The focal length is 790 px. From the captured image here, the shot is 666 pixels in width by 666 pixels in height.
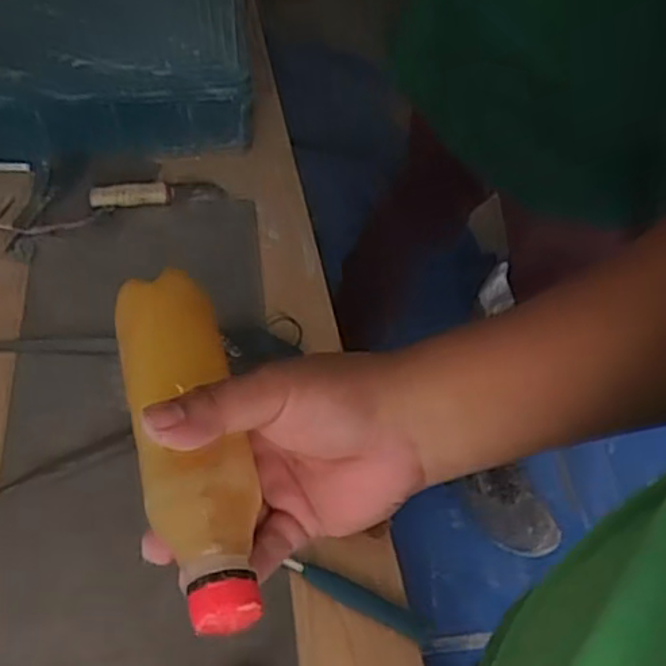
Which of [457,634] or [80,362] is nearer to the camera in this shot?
[80,362]

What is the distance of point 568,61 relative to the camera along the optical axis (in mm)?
899

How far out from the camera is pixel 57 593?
696 millimetres

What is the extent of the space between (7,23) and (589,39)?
2.524 ft

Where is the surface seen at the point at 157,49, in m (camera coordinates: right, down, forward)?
(-0.236, -0.370, 1.087)

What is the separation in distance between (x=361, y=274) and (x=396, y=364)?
0.99 m

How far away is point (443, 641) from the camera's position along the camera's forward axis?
1.29m

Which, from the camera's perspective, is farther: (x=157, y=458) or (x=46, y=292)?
(x=46, y=292)

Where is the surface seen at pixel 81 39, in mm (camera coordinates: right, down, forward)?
(-341, -389, 1094)

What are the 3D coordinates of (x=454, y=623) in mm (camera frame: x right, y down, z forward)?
(207, 499, 1320)

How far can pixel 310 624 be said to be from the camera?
2.192 ft

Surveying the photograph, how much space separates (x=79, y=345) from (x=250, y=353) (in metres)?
0.20

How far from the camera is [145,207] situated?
3.483ft

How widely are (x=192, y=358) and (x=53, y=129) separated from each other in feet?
2.67

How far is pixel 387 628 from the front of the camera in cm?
68.3

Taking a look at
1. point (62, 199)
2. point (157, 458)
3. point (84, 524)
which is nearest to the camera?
point (157, 458)

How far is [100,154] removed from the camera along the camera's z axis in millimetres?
1117

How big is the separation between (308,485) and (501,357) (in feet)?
0.34

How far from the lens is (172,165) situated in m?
1.12

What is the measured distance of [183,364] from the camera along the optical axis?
374mm

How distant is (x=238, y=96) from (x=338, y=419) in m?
0.83

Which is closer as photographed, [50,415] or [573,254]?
[50,415]

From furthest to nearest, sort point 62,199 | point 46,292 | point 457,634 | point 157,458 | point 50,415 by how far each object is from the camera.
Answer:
point 457,634, point 62,199, point 46,292, point 50,415, point 157,458
